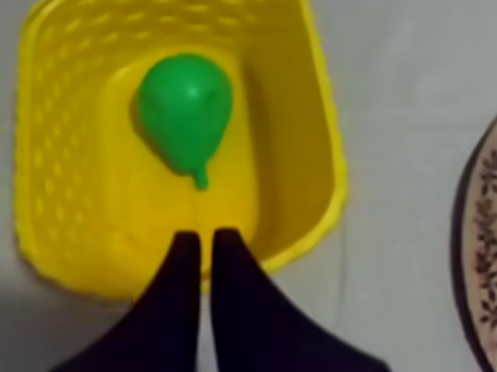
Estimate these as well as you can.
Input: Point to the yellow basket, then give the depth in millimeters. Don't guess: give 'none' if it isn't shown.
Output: x=320, y=103, 307 millimeters
